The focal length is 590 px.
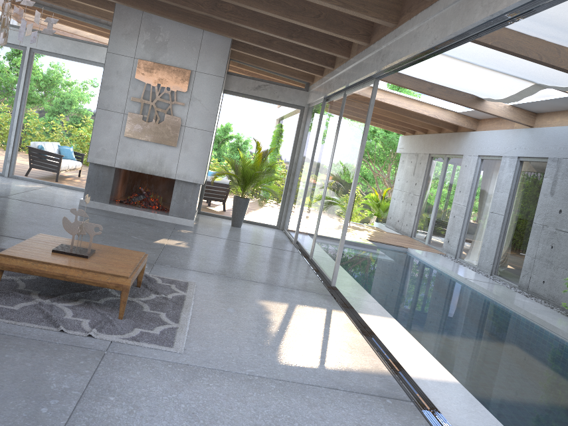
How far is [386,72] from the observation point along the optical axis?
6.88m

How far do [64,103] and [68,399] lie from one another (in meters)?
10.0

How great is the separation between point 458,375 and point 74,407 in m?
3.44

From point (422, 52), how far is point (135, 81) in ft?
19.6

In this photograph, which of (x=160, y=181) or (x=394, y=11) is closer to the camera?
(x=394, y=11)

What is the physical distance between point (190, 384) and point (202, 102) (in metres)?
7.22

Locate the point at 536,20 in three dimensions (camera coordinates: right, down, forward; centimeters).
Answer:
(268, -205, 628)

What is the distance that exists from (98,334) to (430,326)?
13.4ft

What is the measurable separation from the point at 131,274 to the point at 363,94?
4547mm

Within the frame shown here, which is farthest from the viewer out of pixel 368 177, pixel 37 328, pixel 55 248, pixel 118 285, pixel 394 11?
pixel 368 177

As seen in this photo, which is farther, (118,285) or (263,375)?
(118,285)

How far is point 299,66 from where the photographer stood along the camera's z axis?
35.4 feet

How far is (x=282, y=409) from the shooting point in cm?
362

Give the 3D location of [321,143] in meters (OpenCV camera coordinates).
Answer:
(0.67, -1.26, 10.61)

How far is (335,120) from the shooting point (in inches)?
382

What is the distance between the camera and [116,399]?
3272 millimetres

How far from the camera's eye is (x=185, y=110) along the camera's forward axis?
33.4 feet

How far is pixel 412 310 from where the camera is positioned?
7.60m

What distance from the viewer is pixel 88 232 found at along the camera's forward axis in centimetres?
503

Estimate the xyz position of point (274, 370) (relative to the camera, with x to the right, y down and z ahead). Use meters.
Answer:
(-0.07, 1.13, 4.24)

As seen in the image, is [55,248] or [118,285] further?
[55,248]

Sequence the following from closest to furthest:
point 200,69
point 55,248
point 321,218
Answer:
point 55,248 < point 321,218 < point 200,69

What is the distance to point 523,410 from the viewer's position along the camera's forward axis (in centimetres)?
471
